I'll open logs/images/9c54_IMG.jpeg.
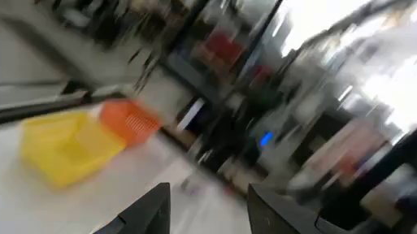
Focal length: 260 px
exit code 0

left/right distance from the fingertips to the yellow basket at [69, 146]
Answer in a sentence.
In the left-right direction, the yellow basket at [69, 146] is displaced from the claw by 9.0 inches to the left.

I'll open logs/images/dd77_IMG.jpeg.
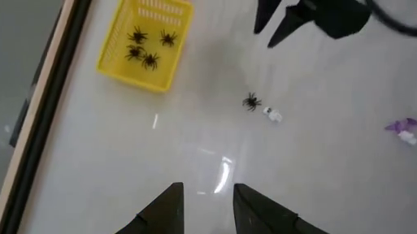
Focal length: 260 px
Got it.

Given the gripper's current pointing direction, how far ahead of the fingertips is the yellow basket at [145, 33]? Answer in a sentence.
Measured along the approach axis, the fingertips are short of the yellow basket at [145, 33] by 15.5 inches.

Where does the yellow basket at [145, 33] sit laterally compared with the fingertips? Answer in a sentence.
For the fingers to line up with the yellow basket at [145, 33], the hand should shift 3.2 inches to the left.

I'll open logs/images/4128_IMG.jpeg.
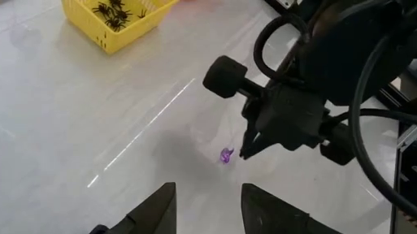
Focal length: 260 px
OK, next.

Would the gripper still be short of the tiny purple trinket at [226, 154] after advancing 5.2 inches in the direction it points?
Yep

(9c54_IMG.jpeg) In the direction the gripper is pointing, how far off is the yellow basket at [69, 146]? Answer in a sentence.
In the gripper's forward direction, the gap from the tips to the yellow basket at [69, 146] measures 14.3 inches.

